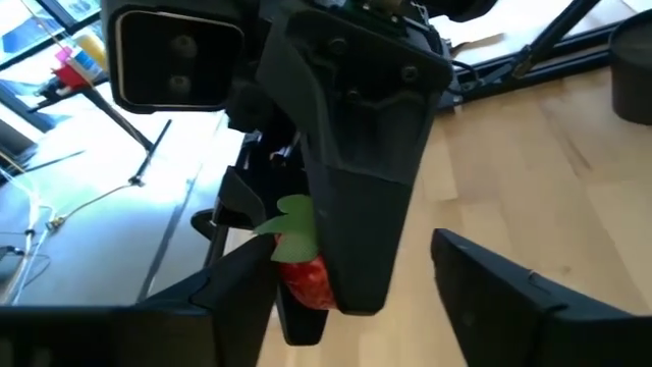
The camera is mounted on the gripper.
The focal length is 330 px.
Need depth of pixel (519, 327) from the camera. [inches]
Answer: ~2.5 in.
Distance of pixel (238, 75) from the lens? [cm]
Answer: ~14.8 cm.
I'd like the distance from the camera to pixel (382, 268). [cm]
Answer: ~8.5 cm.
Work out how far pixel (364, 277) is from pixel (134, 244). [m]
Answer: ~2.358 m.
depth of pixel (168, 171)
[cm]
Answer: ~246.2 cm.
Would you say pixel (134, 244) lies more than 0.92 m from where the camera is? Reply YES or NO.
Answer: YES.
